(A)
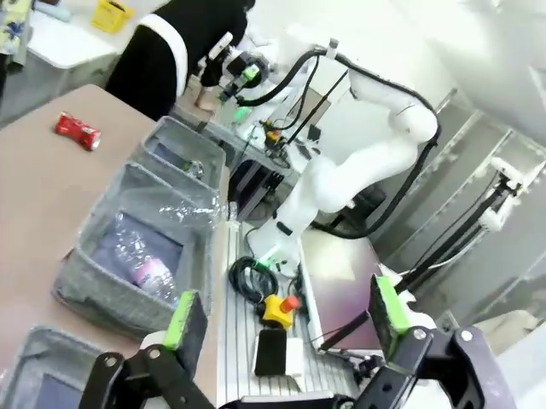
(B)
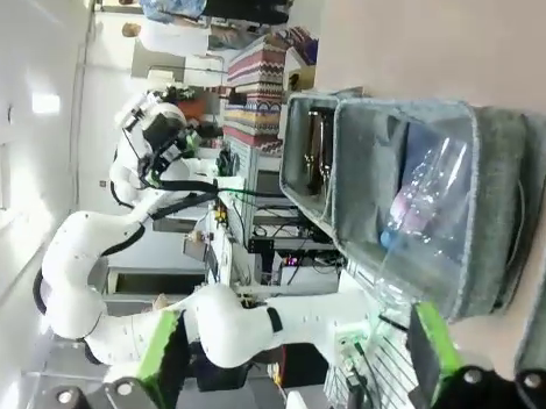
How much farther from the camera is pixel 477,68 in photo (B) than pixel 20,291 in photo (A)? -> 0.14 meters
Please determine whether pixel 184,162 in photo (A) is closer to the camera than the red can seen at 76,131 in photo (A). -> no
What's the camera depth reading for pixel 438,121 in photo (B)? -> about 0.42 meters
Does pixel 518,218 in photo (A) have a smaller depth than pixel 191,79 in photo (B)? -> yes
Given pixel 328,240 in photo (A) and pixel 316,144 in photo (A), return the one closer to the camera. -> pixel 328,240 in photo (A)
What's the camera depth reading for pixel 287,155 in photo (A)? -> about 2.09 meters
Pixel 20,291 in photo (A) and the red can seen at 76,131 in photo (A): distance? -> about 0.43 meters
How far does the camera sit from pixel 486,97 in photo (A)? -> about 2.31 meters
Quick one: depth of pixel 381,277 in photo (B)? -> about 0.49 meters
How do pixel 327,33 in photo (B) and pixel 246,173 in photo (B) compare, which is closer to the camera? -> pixel 327,33 in photo (B)
